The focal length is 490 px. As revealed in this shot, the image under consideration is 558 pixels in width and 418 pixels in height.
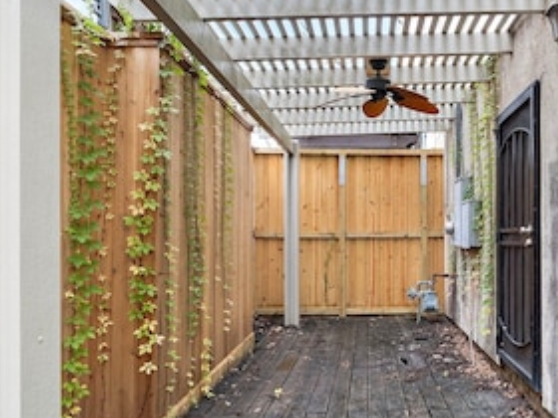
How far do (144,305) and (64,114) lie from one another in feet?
3.60

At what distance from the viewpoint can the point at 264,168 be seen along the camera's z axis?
7390 millimetres

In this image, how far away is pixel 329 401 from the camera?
350 cm

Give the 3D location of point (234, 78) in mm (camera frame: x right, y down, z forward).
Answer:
(-267, -973, 3964)

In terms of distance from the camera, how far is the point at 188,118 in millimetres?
3633

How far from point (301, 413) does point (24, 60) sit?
2630mm

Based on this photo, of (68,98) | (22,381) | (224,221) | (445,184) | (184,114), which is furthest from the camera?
(445,184)

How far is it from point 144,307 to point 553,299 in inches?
96.3

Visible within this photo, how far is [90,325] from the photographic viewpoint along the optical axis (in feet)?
9.67

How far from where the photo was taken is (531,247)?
3.12 m

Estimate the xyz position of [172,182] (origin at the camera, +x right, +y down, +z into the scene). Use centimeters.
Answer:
(-60, -15, 332)

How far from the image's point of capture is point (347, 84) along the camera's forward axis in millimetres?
4587

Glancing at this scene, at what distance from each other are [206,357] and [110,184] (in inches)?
59.0

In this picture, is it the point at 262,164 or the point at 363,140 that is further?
the point at 363,140

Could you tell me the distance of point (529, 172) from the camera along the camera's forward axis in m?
3.25

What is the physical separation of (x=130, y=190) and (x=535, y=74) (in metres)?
2.69

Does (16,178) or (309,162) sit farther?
(309,162)

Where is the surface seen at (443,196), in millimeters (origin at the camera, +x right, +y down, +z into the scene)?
(2387, -188, 6641)

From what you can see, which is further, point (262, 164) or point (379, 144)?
point (379, 144)

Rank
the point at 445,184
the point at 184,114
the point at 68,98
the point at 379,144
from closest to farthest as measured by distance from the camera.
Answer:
the point at 68,98 → the point at 184,114 → the point at 445,184 → the point at 379,144

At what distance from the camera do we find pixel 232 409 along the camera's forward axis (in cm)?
351

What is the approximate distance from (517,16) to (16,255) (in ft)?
11.2

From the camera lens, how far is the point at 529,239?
3.18 metres
